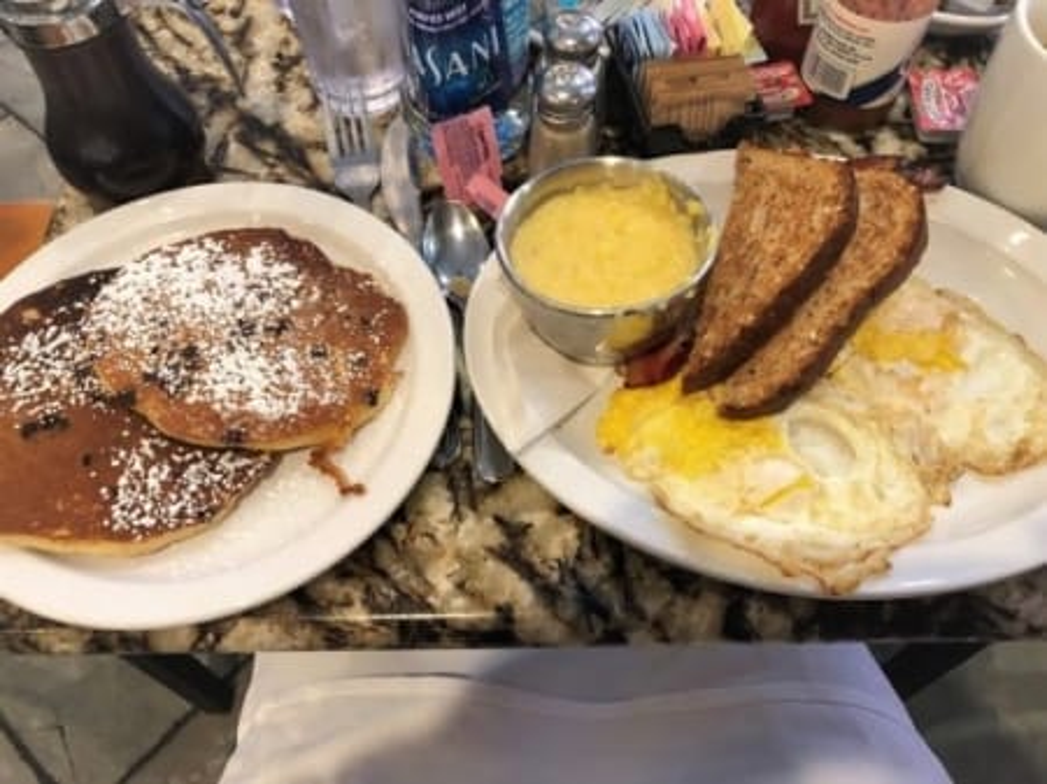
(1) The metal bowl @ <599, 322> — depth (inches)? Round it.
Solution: 22 inches
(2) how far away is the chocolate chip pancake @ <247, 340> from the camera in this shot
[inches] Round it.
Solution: 23 inches
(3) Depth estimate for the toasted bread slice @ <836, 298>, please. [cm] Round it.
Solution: 58 centimeters
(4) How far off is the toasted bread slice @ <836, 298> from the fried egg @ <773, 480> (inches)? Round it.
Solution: 3 inches
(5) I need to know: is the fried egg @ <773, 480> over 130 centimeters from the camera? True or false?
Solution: false
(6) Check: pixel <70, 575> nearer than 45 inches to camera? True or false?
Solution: true
